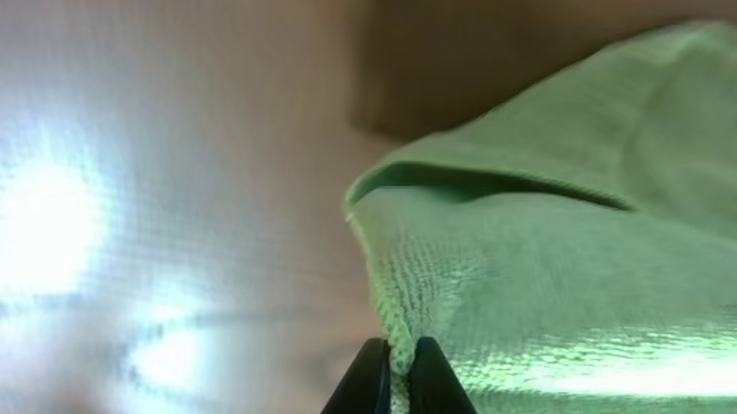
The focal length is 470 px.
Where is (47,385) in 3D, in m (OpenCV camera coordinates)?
(-0.164, 0.091, 0.251)

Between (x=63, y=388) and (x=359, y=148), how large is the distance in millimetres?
198

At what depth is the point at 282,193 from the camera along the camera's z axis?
0.809ft

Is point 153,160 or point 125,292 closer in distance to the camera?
point 153,160

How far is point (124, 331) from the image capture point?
0.252 m

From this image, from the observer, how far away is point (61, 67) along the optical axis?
0.198 m

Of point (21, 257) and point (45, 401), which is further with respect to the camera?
point (45, 401)

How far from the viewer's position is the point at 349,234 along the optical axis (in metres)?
0.267

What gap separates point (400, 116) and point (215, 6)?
0.102 metres

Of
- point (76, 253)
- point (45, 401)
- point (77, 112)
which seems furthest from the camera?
point (45, 401)

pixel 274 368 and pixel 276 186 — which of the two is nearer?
pixel 276 186

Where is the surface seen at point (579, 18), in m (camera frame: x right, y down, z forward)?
(0.119, -0.106, 0.255)

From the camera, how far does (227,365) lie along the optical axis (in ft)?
0.912

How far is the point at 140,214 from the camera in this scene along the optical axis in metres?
0.231

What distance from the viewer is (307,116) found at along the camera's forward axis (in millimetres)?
235

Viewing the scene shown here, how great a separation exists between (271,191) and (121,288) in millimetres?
88

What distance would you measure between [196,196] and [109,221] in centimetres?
4.0

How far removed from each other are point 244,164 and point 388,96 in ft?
0.263

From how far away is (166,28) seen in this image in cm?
20.3

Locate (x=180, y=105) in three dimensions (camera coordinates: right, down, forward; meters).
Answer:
(-0.084, -0.046, 0.217)

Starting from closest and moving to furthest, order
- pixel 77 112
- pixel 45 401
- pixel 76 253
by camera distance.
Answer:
pixel 77 112, pixel 76 253, pixel 45 401

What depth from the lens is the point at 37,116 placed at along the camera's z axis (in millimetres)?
203

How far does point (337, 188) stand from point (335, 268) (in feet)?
0.160
